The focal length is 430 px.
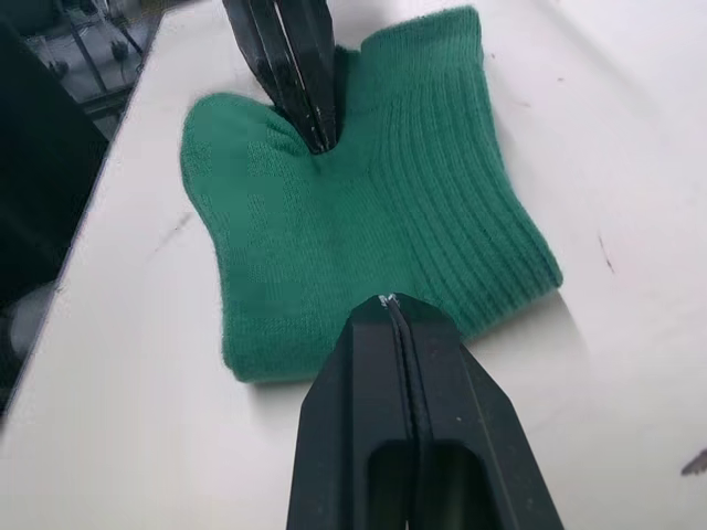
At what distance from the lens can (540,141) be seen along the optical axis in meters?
0.12

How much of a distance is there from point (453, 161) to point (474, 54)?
0.04 m

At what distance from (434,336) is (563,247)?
0.04 metres

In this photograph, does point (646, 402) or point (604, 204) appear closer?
point (646, 402)

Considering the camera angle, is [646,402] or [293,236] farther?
[293,236]

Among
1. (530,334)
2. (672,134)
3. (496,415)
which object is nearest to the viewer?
(496,415)

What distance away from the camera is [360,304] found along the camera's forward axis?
0.10 meters

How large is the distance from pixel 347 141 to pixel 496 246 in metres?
0.06

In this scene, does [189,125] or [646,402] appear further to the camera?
[189,125]

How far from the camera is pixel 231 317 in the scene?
10.0cm

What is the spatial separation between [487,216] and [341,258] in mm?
37

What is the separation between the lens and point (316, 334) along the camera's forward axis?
0.10 metres

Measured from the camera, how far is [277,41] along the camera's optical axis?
130 mm

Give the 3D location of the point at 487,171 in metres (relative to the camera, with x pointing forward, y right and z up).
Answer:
(0.110, 0.035, 0.024)

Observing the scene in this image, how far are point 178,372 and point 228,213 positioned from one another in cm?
4.3

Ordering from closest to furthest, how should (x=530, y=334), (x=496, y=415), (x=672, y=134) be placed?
(x=496, y=415)
(x=530, y=334)
(x=672, y=134)

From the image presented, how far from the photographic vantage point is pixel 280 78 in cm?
13.2

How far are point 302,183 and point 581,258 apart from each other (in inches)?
2.96

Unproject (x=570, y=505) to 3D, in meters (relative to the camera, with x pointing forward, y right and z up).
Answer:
(0.070, 0.037, -0.040)

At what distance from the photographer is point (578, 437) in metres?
0.07

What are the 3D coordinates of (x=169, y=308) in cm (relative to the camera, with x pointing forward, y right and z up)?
(10.9, -4.6, -1.1)

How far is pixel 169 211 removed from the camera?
0.436 feet

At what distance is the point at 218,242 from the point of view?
112 millimetres
